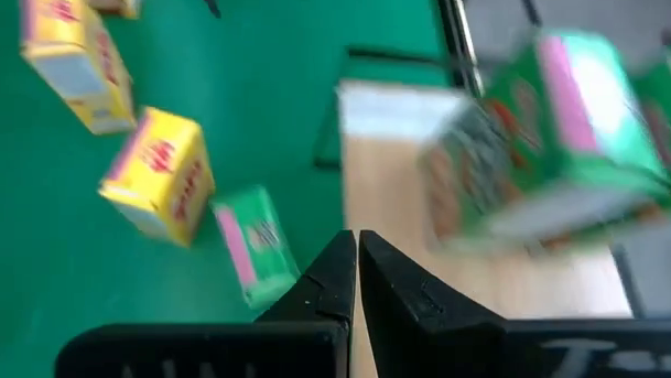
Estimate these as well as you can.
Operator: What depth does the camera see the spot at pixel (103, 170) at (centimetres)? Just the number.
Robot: 35.9
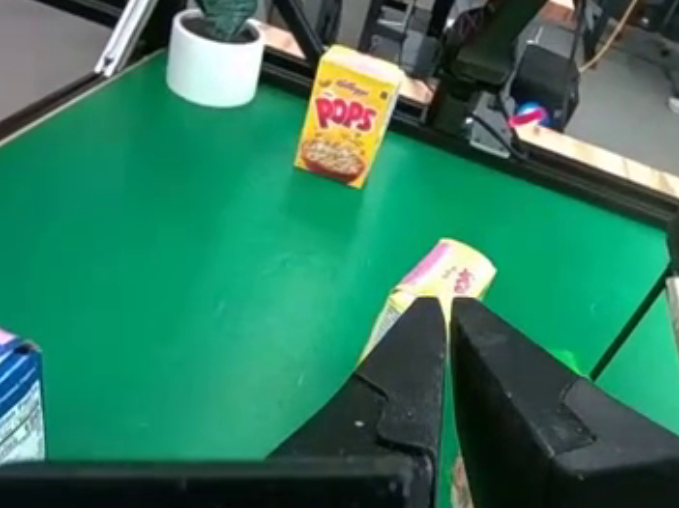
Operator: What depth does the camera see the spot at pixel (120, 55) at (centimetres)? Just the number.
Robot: 73.3
